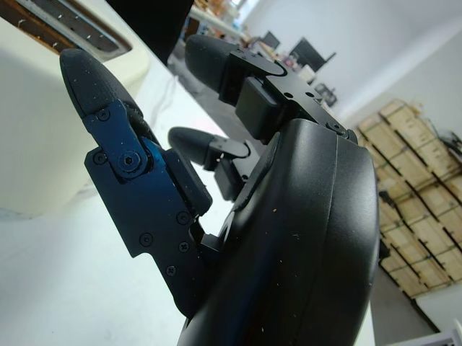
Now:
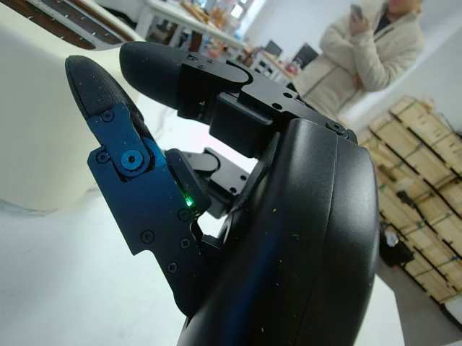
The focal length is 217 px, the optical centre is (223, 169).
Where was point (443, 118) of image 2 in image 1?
[430, 123]
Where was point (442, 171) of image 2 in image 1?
[423, 174]
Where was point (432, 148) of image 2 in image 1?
[416, 152]
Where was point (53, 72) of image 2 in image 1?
[45, 87]
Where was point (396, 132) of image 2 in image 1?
[384, 134]
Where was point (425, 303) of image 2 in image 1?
[397, 297]
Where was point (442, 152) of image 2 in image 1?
[426, 156]
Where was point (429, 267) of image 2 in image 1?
[403, 264]
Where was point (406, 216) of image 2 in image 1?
[385, 215]
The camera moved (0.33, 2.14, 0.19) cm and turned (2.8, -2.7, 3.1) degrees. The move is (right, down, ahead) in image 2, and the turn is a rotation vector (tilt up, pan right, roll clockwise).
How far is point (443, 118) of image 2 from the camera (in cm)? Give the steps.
In image 1: (430, 123)
Lens distortion: too large to triangulate
Depth ~ 175.0 cm
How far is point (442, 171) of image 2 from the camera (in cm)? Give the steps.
In image 1: (423, 174)
Lens distortion: too large to triangulate
Depth ~ 176.9 cm
